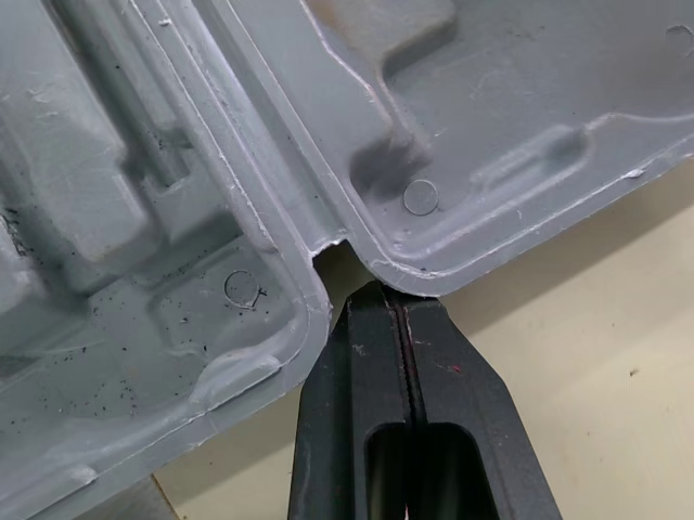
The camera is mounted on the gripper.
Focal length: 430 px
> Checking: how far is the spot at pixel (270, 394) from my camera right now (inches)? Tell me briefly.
Somewhere near 3.0 in.
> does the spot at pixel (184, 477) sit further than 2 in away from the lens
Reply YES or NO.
YES.
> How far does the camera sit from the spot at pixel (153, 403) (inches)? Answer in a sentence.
Its depth is about 3.7 in.
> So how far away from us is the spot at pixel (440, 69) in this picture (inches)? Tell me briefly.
Maybe 3.6 in.
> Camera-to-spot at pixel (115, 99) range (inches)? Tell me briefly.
Roughly 3.5 in.
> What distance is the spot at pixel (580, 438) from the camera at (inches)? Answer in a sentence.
It's 3.8 in away.
